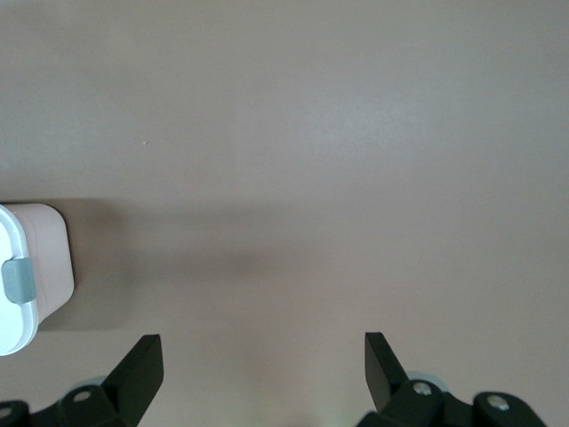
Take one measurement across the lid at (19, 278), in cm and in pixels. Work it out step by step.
True span ≈ 19.2 cm
Endpoints: (19, 222), (19, 350)
Apparent span = 350 − 222 = 128 px
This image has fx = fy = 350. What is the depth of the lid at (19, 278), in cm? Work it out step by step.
Distance from the camera = focal length × true span ÷ apparent span = 350 × 19.2 ÷ 128 = 52.5 cm
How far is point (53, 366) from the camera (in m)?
0.680
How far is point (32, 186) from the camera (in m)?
0.622
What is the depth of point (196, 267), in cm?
63.5
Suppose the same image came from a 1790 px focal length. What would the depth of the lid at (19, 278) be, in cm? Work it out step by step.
Distance from the camera = focal length × true span ÷ apparent span = 1790 × 19.2 ÷ 128 = 268.5 cm
